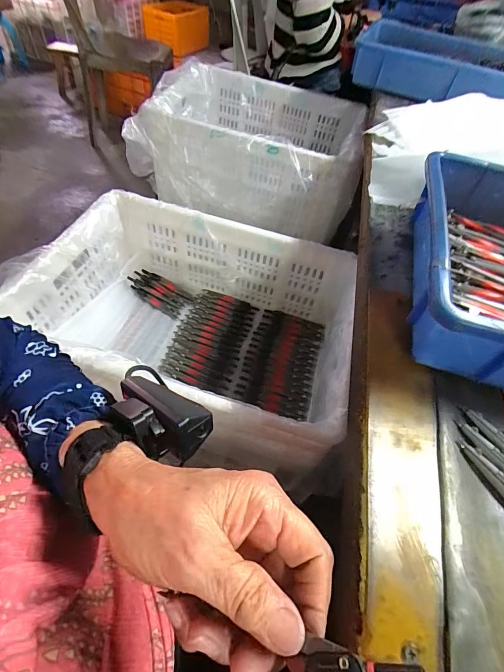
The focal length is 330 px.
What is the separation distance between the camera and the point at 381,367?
0.949ft

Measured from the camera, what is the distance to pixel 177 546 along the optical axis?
0.144 metres

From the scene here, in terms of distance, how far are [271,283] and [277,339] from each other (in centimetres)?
11.2

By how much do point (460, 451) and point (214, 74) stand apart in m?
1.008

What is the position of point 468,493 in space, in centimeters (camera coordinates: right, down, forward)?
(15.0, 10.9, 23.2)

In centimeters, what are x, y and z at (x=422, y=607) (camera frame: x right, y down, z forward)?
(9.7, 15.5, 19.1)

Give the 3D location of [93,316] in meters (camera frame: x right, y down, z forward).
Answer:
(-0.290, -0.036, 0.614)

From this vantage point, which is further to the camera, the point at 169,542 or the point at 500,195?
the point at 500,195

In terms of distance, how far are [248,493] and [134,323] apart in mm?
551

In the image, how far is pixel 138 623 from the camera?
0.227 m

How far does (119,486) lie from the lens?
0.537 feet

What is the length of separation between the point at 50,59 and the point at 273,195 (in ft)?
7.310

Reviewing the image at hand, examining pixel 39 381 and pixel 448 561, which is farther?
pixel 39 381

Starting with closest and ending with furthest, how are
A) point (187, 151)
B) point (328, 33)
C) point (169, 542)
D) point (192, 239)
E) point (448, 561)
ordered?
point (169, 542) → point (448, 561) → point (192, 239) → point (187, 151) → point (328, 33)

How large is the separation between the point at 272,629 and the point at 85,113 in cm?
241.8

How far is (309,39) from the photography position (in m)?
0.940

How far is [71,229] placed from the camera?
0.535 metres

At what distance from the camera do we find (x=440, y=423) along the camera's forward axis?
0.861 ft

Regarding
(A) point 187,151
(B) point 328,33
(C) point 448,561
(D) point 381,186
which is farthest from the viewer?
(B) point 328,33

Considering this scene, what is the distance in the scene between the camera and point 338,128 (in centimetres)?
94.3

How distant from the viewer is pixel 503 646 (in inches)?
7.19

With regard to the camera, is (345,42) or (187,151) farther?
(345,42)

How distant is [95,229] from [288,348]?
0.403m
